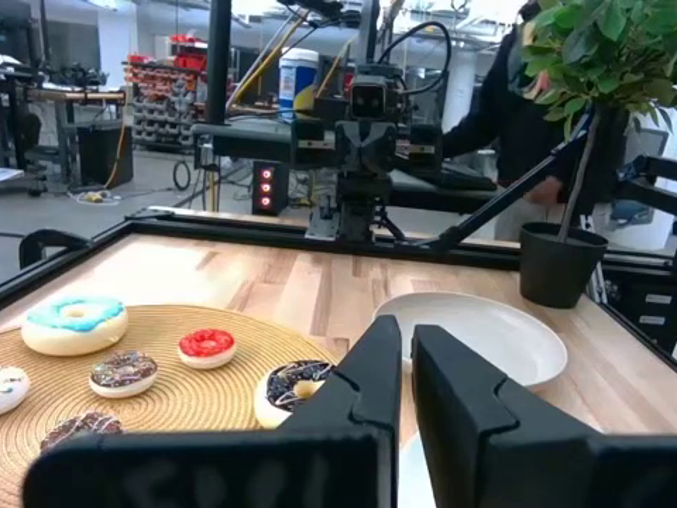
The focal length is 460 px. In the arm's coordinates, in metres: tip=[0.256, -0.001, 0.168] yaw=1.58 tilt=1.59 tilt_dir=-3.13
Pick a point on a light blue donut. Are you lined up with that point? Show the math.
Light blue donut: pixel (47, 316)
Going straight down, the gripper lands: below the image
Gap right in the image ≈ -0.299 m
Gap up in the image ≈ 0.288 m
Image right, in the arm's axes = (cos(yaw), sin(yaw)) = (cos(1.58), sin(1.58)) = (-0.009, 1.000)
Image up, in the arm's axes = (-sin(yaw), cos(yaw)) = (-1.000, -0.009)
Move = gap right × image right + gap up × image up = -0.299 × (-0.009, 1.000) + 0.288 × (-1.000, -0.009) = (-0.285, -0.302) m
New position = tip + move = (0.256, -0.001) + (-0.285, -0.302) = (-0.029, -0.303) m
Distance to move = √((-0.285)² + (-0.302)²) = 0.415 m
Lined up (within 0.02 m)? 0.415 ≥ 0.02, so no
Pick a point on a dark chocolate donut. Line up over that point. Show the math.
Dark chocolate donut: pixel (306, 369)
Going straight down, the gripper lands: below the image
Gap right in the image ≈ -0.045 m
Gap up in the image ≈ 0.227 m
Image right, in the arm's axes = (cos(yaw), sin(yaw)) = (cos(1.58), sin(1.58)) = (-0.009, 1.000)
Image up, in the arm's axes = (-sin(yaw), cos(yaw)) = (-1.000, -0.009)
Move = gap right × image right + gap up × image up = -0.045 × (-0.009, 1.000) + 0.227 × (-1.000, -0.009) = (-0.227, -0.047) m
New position = tip + move = (0.256, -0.001) + (-0.227, -0.047) = (0.029, -0.048) m
Distance to move = √((-0.227)² + (-0.047)²) = 0.232 m
Lined up before the move (within 0.02 m)? 0.232 ≥ 0.02, so no
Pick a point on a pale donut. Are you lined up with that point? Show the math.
Pale donut: pixel (72, 326)
Going straight down, the gripper lands: below the image
Gap right in the image ≈ -0.269 m
Gap up in the image ≈ 0.277 m
Image right, in the arm's axes = (cos(yaw), sin(yaw)) = (cos(1.58), sin(1.58)) = (-0.009, 1.000)
Image up, in the arm's axes = (-sin(yaw), cos(yaw)) = (-1.000, -0.009)
Move = gap right × image right + gap up × image up = -0.269 × (-0.009, 1.000) + 0.277 × (-1.000, -0.009) = (-0.275, -0.271) m
New position = tip + move = (0.256, -0.001) + (-0.275, -0.271) = (-0.019, -0.272) m
Distance to move = √((-0.275)² + (-0.271)²) = 0.386 m
Lined up (within 0.02 m)? 0.386 ≥ 0.02, so no
